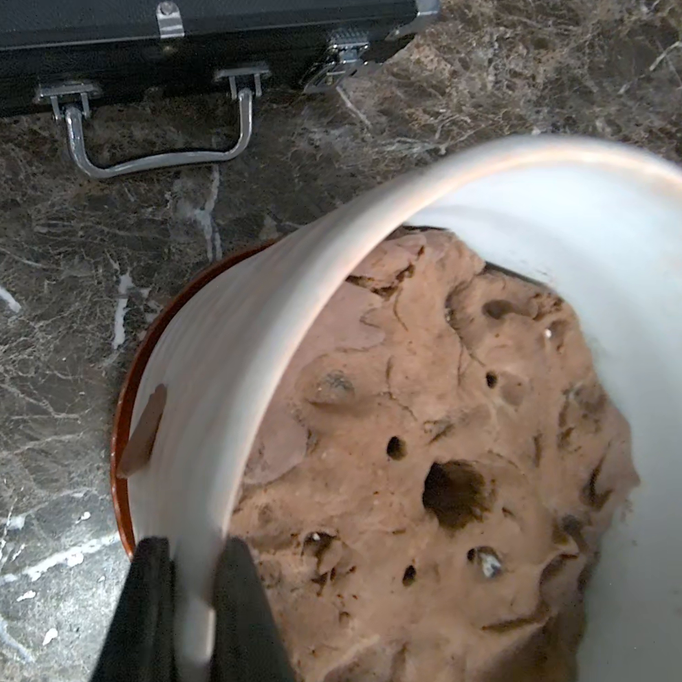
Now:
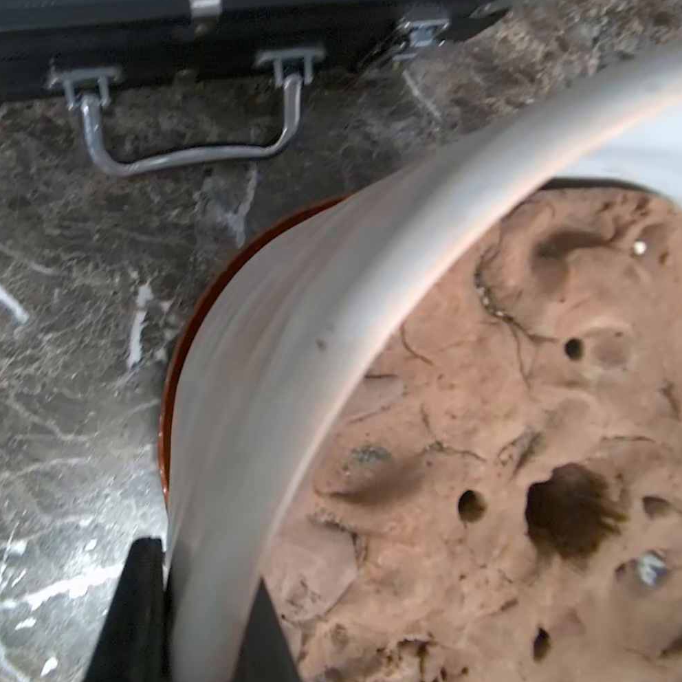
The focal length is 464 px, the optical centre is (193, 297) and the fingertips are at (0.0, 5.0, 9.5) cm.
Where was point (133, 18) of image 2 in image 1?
[111, 40]
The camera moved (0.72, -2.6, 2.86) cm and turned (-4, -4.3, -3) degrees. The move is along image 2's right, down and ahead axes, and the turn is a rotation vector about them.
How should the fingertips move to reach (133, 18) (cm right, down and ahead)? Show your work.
In image 1: (111, 40)
Lens distortion: small
With the camera's turn undone = (111, 40) rotated by (4, 4.3, 3) degrees = (159, -5)
Parallax in x = 159 - 133 = 26 px
Pixels from centre = 159 - 193 = -34 px
Depth = (focal length · move right - pixels from centre · move ahead) / parallax = (464 · 0.72 - (-34) · 2.86) / 26 = (334.08 - (-97.24)) / 26 = 431.32 / 26 = 16.6 cm
Right of the camera ≈ -2.1 cm
Down from the camera ≈ -9.4 cm
Offset = (right, down, depth) - fingertips = (-2.1, -9.4, 16.6) - (0.0, 5.0, 9.5) = (-2.1, -14.4, 7.1) cm
Between the fingers? no
